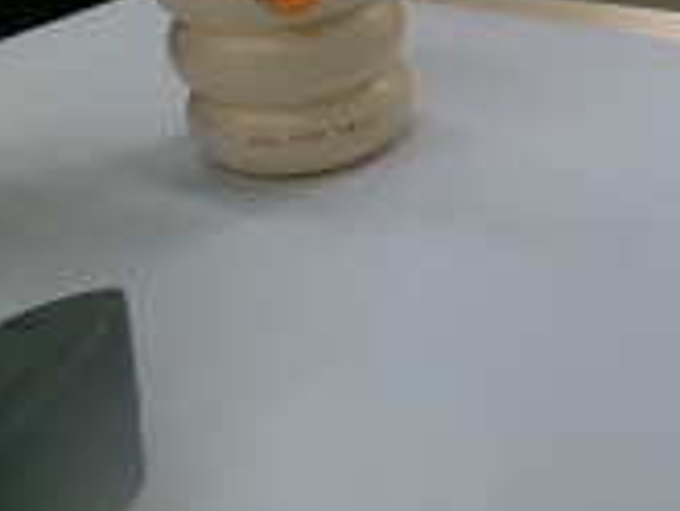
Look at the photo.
Estimate the camera's range to point column 121, row 208.
[A] 394 mm
[B] 123 mm
[C] 68 mm
[D] 220 mm
Answer: [A]
Estimate the camera's range to point column 335, row 372.
[A] 147 mm
[B] 275 mm
Answer: [B]
Estimate the camera's range to point column 644, row 212.
[A] 613 mm
[B] 321 mm
[C] 1171 mm
Answer: [B]
Estimate the camera's range to point column 220, row 183.
[A] 400 mm
[B] 238 mm
[C] 672 mm
Answer: [A]
Estimate the camera's range to point column 261, row 245.
[A] 166 mm
[B] 348 mm
[C] 503 mm
[D] 240 mm
Answer: [B]
Estimate the camera's range to point column 216, row 43.
[A] 52 mm
[B] 191 mm
[C] 364 mm
[D] 100 mm
Answer: [C]
